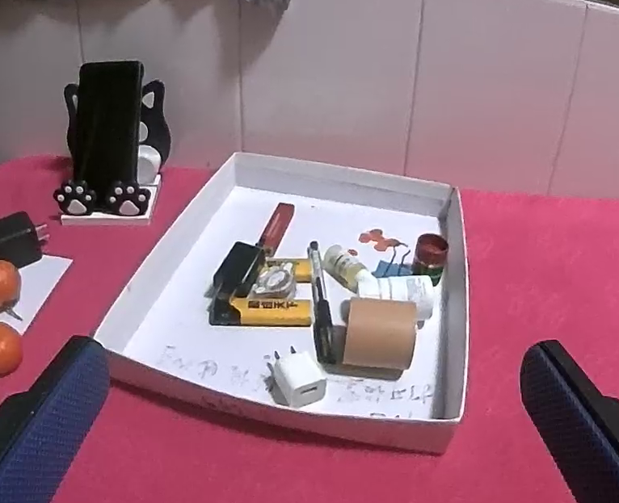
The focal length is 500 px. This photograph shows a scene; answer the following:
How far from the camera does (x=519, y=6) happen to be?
45.9 cm

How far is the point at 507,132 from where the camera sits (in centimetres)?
54.3

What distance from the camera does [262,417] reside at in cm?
30.5

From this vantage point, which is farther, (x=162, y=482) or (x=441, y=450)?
(x=441, y=450)

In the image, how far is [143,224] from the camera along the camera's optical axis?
1.607ft

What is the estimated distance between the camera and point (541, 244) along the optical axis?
49.6 cm

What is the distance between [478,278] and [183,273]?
27.1 centimetres

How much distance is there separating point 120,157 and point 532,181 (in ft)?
1.590

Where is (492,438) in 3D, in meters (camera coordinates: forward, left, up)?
(0.309, -0.124, -0.130)

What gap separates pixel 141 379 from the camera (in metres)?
0.317

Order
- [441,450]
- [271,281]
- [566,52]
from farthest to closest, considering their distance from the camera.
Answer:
[566,52] > [271,281] > [441,450]

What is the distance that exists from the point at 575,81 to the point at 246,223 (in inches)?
16.29

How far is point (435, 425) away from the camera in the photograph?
0.280 metres

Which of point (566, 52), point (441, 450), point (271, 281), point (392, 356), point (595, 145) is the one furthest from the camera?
point (595, 145)

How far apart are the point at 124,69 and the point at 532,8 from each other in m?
0.449

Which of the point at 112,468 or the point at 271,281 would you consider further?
the point at 271,281

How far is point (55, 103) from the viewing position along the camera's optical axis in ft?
1.797

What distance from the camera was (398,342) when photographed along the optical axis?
1.089ft

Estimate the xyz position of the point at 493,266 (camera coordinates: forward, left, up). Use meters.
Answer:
(0.463, -0.179, -0.017)

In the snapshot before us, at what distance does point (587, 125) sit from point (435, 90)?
0.205m

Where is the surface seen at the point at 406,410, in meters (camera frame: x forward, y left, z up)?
(0.329, -0.067, -0.111)

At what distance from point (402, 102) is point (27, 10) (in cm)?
46.5
